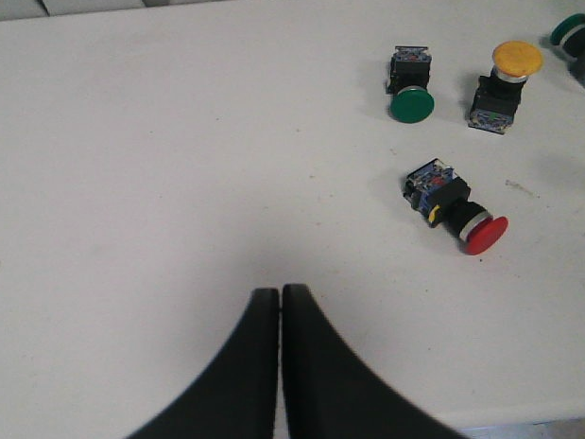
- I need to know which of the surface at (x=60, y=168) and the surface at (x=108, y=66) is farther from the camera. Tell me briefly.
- The surface at (x=108, y=66) lies farther out.
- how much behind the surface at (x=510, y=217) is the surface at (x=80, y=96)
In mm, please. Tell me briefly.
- I'd say 87 mm.
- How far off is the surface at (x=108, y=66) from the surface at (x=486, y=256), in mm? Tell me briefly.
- Estimated: 421 mm.
